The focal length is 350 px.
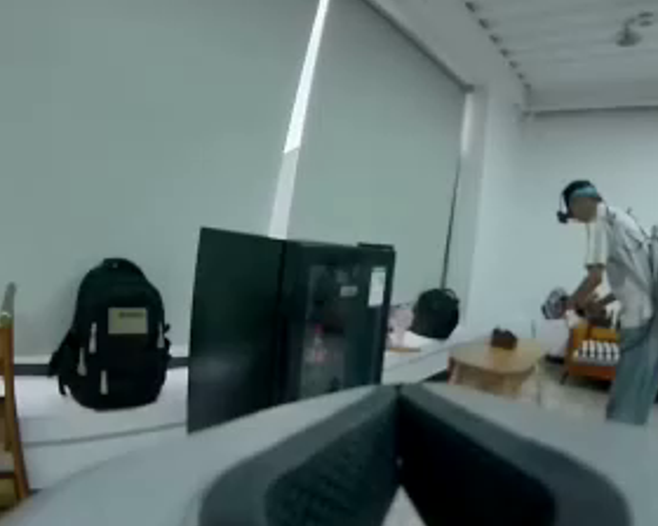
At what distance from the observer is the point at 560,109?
9.407 ft

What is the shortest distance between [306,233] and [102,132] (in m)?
1.049

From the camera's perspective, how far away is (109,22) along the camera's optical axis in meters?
1.051

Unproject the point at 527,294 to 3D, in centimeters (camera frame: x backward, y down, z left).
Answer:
(-315.4, 35.4, -192.6)

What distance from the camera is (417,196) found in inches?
96.81

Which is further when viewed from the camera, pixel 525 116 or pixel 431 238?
pixel 525 116

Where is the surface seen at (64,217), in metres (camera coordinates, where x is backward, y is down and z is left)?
(-1.119, -0.134, 0.929)

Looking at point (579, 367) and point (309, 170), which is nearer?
point (309, 170)

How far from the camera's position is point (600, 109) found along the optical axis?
2648 mm

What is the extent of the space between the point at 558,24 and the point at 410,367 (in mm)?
2776

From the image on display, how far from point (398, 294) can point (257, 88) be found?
1634mm

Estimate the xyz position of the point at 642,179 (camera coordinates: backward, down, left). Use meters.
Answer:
(-2.414, -0.689, -2.832)

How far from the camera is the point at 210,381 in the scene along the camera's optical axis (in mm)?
900

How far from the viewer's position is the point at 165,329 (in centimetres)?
127.2

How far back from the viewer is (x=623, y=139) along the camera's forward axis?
98.94 inches

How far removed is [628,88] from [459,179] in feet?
6.458

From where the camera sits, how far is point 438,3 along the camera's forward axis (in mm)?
1943

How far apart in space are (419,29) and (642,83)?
7.591 ft

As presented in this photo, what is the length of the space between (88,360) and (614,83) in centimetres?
424.1

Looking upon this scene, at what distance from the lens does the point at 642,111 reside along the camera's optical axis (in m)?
2.361

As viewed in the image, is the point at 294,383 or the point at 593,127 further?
the point at 593,127

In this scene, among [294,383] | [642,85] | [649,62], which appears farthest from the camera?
[642,85]

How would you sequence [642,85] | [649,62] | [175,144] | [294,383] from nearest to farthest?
[294,383]
[175,144]
[649,62]
[642,85]
